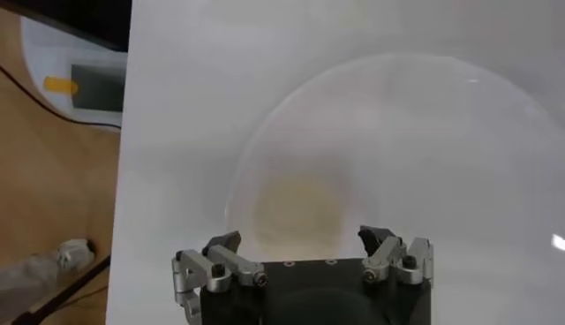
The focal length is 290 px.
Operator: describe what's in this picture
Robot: A wrist view of a dark gripper with metal-linked fingers over a white surface with a big clear round object and a pale yellowish round patch, with a wooden-looking floor and someone's foot at the left.
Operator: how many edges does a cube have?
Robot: A cube has 12 edges.
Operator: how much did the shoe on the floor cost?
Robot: Can't tell from a photo.
Operator: Tell me the distance between the camera and the point seen at (298, 205). I need it in centimetres. Tell me briefly.
Robot: 27.6 cm or so.
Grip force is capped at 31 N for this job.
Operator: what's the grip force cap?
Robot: The grip force is capped at 31 N.
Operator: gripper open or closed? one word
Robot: Open
